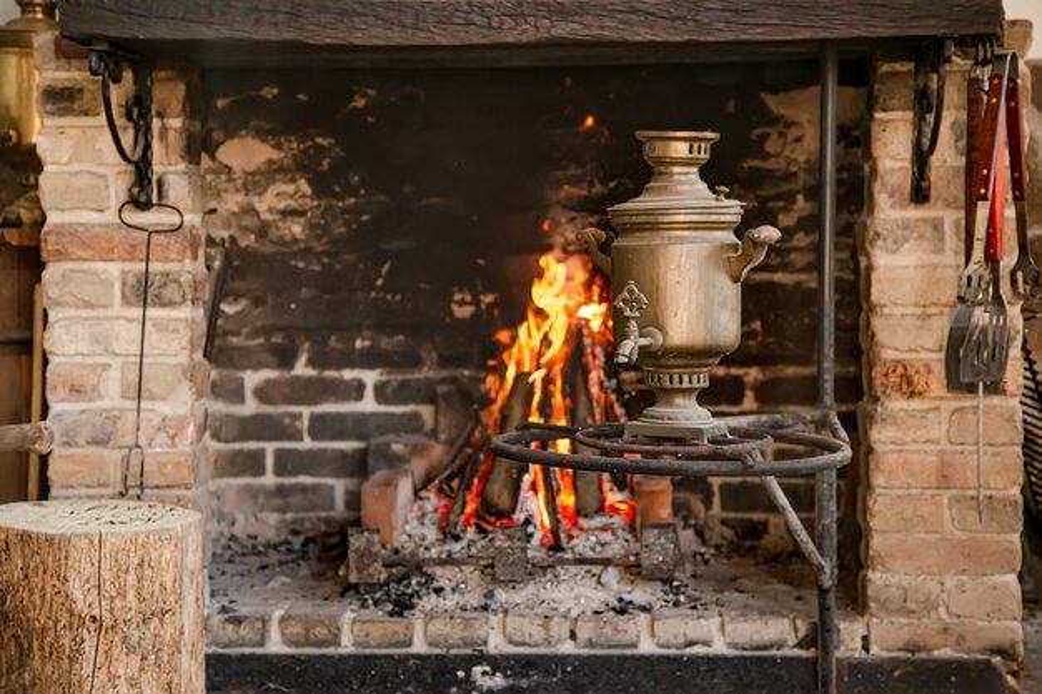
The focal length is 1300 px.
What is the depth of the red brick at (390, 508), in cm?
347.9
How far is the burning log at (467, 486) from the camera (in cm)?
362.2
